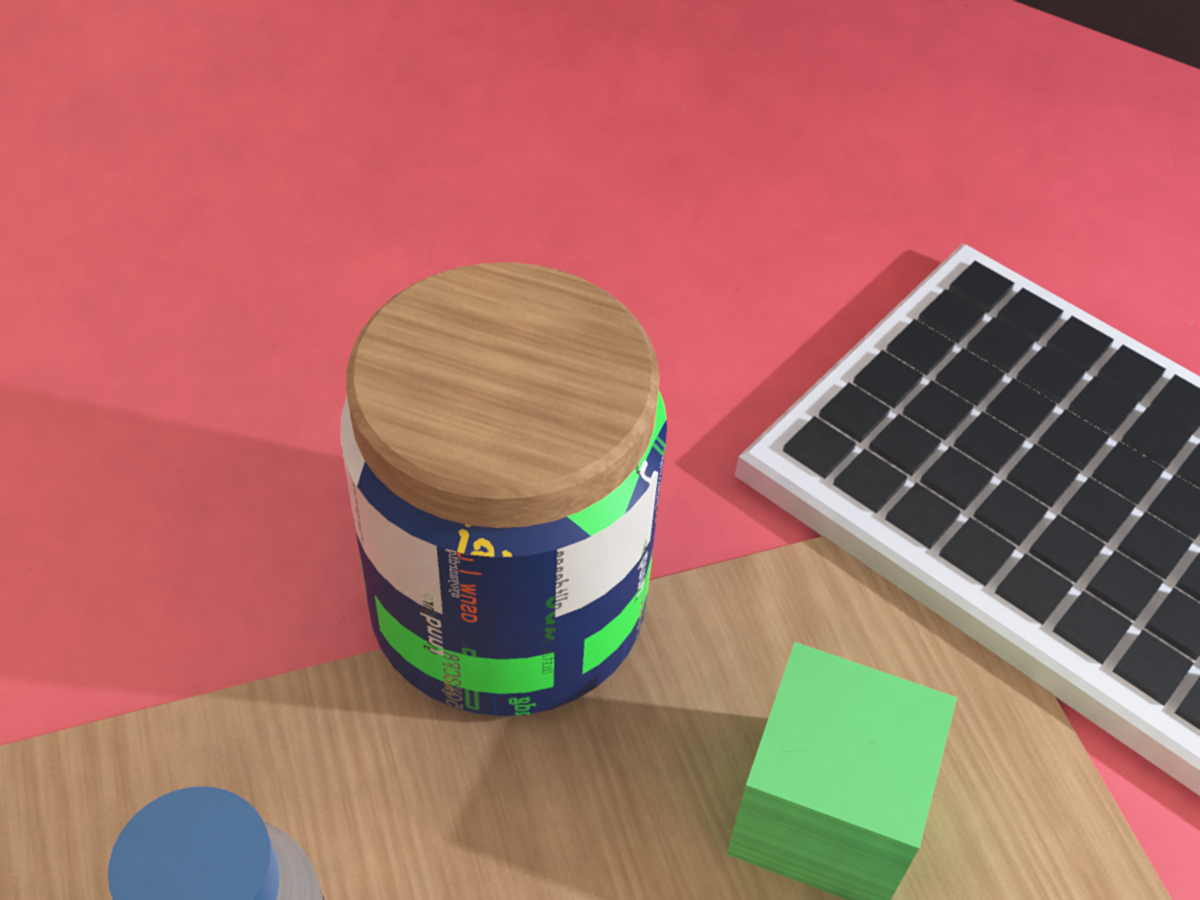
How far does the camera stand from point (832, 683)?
13.88 inches

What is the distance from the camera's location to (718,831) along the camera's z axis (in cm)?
37.2

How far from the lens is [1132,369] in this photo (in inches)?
18.09

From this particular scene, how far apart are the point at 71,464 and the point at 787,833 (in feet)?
0.809

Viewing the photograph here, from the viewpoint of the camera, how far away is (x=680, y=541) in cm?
43.1

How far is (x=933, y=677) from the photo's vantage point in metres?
0.403

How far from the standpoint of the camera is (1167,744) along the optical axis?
15.02 inches

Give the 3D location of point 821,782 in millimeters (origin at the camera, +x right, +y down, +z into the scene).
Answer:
(53, 79, 336)

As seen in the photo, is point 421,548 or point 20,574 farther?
point 20,574

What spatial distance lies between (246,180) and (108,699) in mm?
214

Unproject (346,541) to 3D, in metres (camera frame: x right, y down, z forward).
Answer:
(-0.076, 0.028, 0.426)

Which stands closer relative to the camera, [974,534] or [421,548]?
[421,548]

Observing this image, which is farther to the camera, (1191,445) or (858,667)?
(1191,445)

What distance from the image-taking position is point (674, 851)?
368mm

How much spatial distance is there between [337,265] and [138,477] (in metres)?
0.107

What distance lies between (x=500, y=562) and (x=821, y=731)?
9.0 centimetres

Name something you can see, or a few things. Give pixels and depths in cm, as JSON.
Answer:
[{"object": "jar", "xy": [504, 483], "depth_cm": 31.0}]

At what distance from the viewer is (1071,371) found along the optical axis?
1.502 ft
